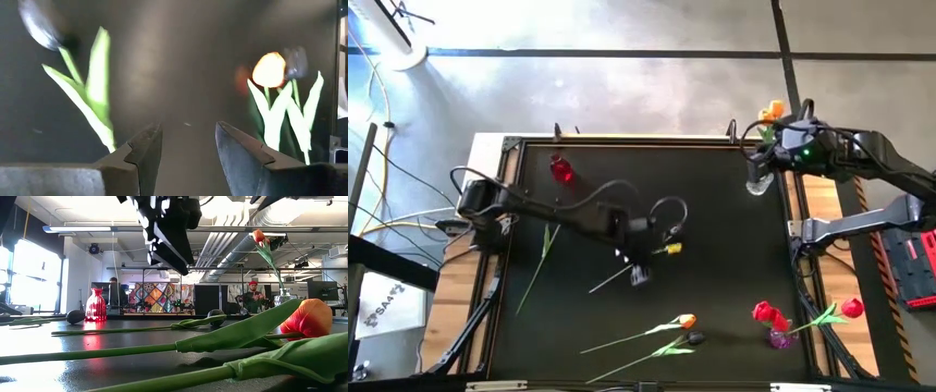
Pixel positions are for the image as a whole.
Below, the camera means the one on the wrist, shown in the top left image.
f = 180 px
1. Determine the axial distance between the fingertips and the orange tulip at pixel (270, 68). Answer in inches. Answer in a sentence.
The axial distance from the jaws to the orange tulip at pixel (270, 68) is 4.9 inches.
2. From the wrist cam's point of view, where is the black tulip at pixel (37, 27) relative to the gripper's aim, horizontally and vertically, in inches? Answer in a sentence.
In the wrist camera view, aligning the jaws with the black tulip at pixel (37, 27) takes a move of 5.0 inches to the left and 2.5 inches up.
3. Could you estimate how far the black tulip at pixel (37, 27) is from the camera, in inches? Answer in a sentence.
The distance between the lens and the black tulip at pixel (37, 27) is 5.8 inches.
